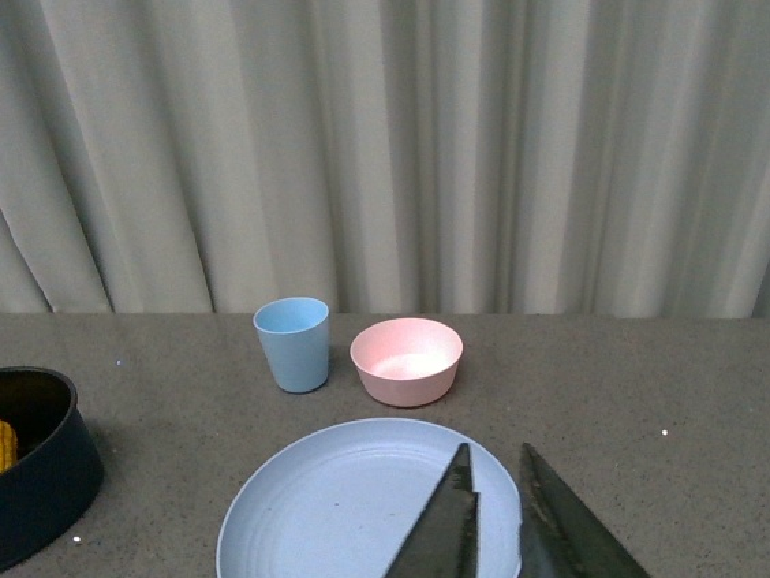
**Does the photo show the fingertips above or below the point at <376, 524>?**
above

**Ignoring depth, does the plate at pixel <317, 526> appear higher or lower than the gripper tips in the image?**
lower

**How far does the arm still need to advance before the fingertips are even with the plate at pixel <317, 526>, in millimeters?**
about 212 mm

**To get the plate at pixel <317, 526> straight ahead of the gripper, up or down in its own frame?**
down

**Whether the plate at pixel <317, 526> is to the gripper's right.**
no

